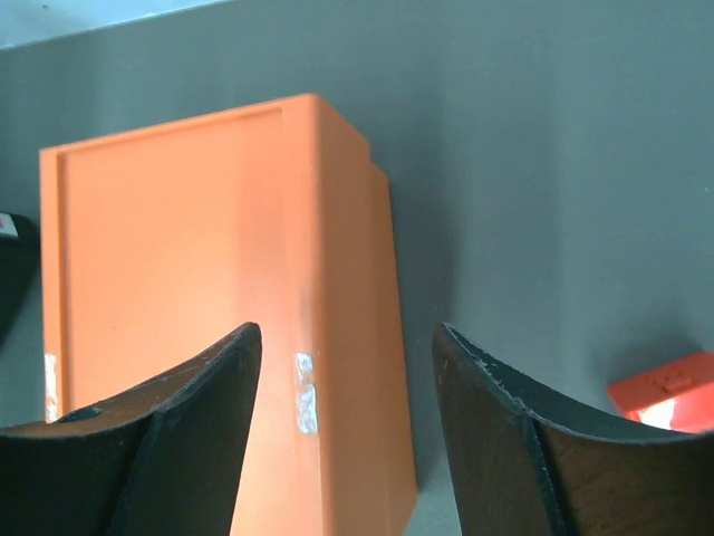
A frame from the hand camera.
If you read the photo like a line of Hebrew text, does the small red cube @ (664, 391) come after or before the middle?

before

On a centred gripper, which side is a bumper pad against the small red cube @ (664, 391) least needed, left or right?

left

